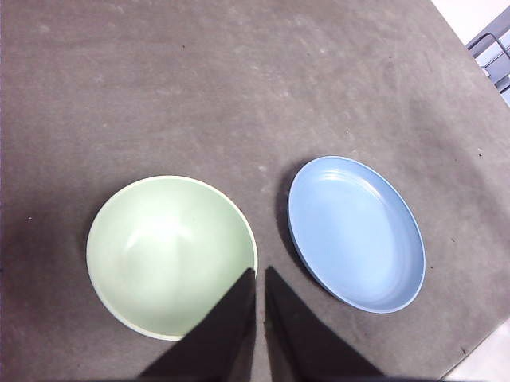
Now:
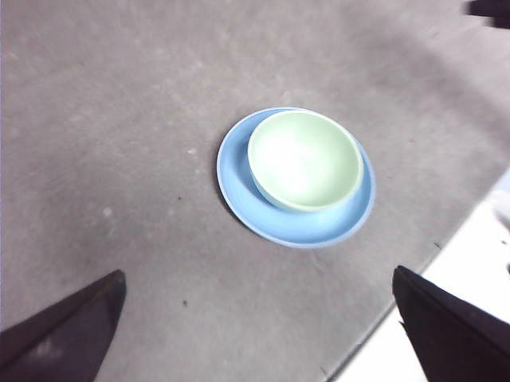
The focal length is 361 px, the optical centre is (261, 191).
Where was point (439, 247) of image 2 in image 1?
[465, 354]
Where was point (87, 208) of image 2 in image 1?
hidden
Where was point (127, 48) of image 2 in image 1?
[226, 51]
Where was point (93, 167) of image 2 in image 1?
[167, 145]
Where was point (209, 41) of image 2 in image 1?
[299, 78]
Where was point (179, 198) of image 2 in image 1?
[241, 209]
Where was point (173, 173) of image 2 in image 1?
[241, 182]
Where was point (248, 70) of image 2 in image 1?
[326, 117]
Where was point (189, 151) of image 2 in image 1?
[260, 167]
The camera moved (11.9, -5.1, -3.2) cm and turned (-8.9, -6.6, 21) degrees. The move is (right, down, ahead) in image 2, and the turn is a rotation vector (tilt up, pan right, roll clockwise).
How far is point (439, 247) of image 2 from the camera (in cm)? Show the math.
Match in image 1: (465, 354)
Lens distortion: small
Without the rotation = (465, 354) rotated by (8.9, 6.6, -21) degrees = (551, 209)
Parallax in x = 551 - 439 = 112 px
Pixels from centre = 551 - 261 = 290 px
Depth = (focal length × move right - pixels from centre × move ahead) / parallax = (361 × 11.9 - 290 × (-3.2)) / 112 = (4295.9 - (-928)) / 112 = 5223.9 / 112 = 46.6 cm
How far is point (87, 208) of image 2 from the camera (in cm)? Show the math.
Match in image 1: hidden, so can't triangulate
Depth by eye ≈ 40.6 cm
